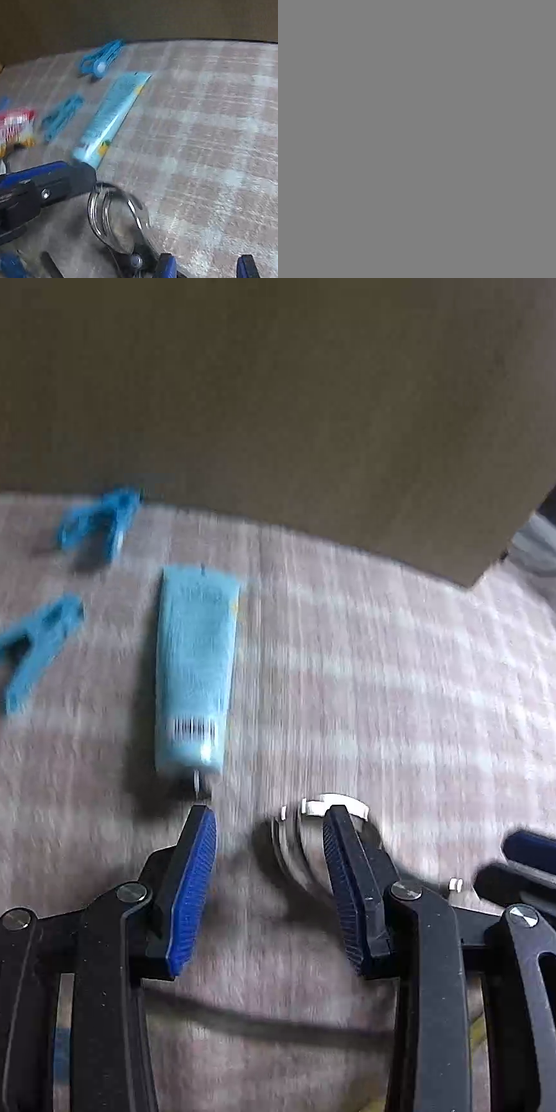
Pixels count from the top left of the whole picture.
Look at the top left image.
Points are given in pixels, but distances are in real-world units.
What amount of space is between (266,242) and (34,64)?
1.315ft

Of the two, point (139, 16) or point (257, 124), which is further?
point (139, 16)

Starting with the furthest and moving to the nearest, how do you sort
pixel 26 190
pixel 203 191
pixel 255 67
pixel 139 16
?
pixel 139 16, pixel 255 67, pixel 203 191, pixel 26 190

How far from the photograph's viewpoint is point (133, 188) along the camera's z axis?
196mm

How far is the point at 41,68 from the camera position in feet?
1.23

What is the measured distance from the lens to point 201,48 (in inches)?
9.12

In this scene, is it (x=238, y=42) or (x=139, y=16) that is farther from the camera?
(x=139, y=16)

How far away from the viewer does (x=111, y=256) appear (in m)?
0.18

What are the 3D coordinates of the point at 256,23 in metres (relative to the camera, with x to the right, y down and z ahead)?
(0.087, -0.097, 0.192)

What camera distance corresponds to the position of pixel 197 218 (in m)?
0.16

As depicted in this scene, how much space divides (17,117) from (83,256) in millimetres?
200

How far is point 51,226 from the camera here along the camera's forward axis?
0.733 ft

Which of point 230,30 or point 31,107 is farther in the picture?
point 31,107

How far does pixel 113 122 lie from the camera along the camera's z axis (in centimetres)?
22.8

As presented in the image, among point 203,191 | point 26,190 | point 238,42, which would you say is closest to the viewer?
point 26,190

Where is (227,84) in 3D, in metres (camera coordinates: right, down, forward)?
(0.065, -0.044, 0.199)

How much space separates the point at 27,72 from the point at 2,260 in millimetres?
279

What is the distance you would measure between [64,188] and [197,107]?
0.11 metres

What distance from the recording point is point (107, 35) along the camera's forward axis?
0.29 meters

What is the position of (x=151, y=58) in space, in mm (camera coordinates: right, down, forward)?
(9, -78, 256)

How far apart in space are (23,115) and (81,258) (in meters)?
0.20

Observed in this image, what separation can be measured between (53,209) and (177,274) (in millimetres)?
132

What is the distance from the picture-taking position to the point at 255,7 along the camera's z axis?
181 millimetres
